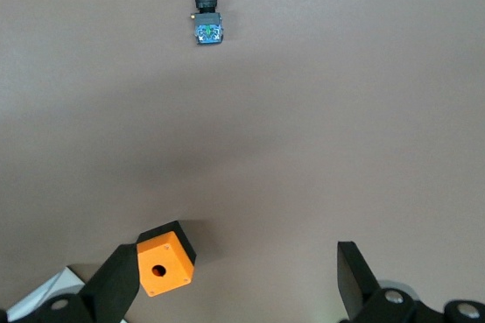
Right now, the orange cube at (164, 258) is 15.3 in from the gripper tips.
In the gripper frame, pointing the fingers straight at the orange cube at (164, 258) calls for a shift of 5.1 in to the left and 7.0 in down.
